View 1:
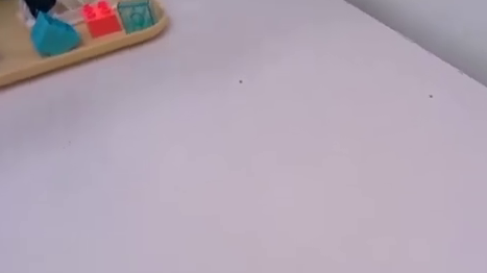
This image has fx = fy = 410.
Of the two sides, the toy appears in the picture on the left.
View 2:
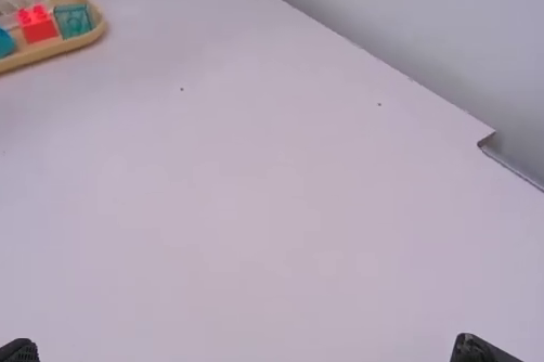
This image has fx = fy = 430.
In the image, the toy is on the left.
